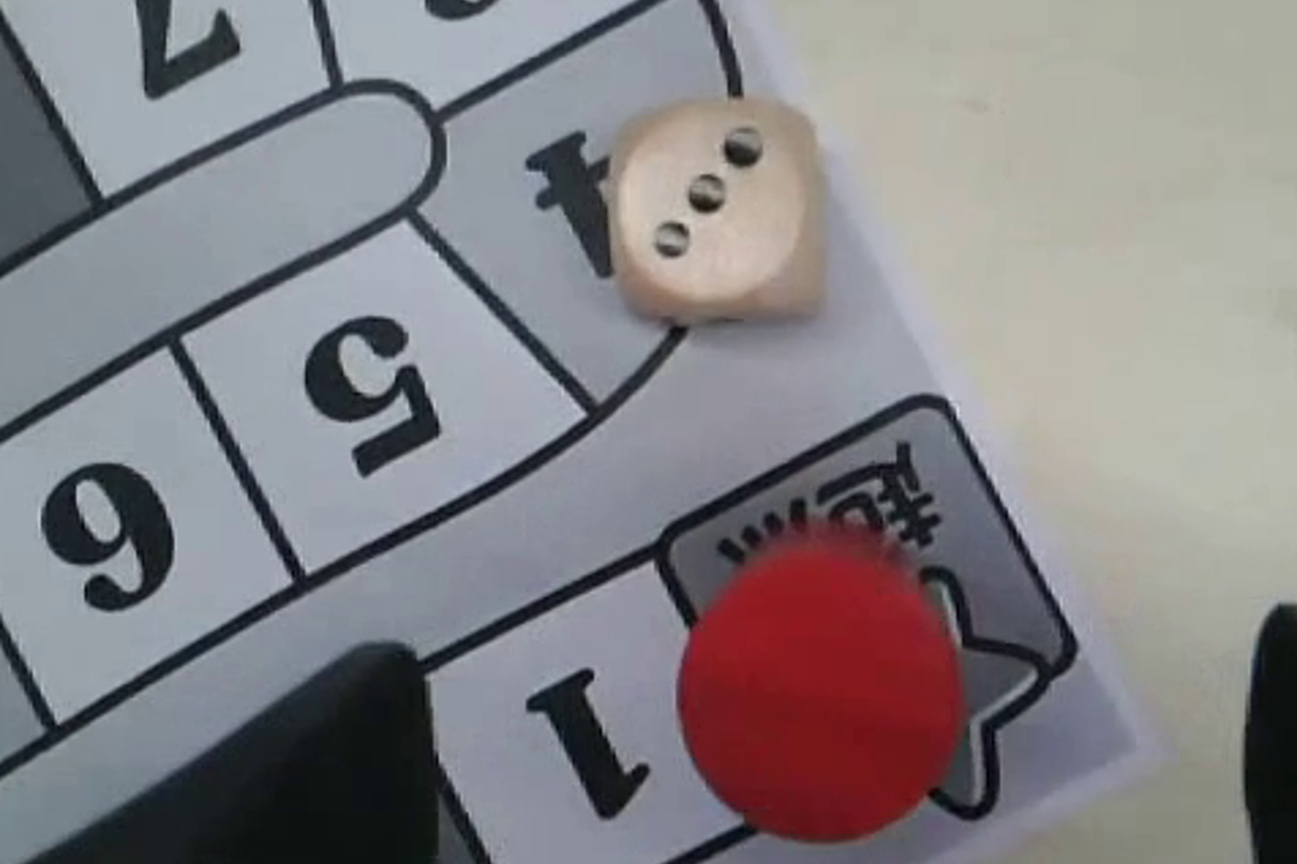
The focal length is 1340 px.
1. In terms of the image's left and right, which way does the die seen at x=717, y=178 go to reach the board seen at x=287, y=380?
A. right
B. left
B
2. Robot gripper fingers open to 2 in: is the die narrow enough to fit between them?
A. Yes
B. No
A
3. In the image, to move the board seen at x=287, y=380 to the die, is the direction down or up?
A. down
B. up
B
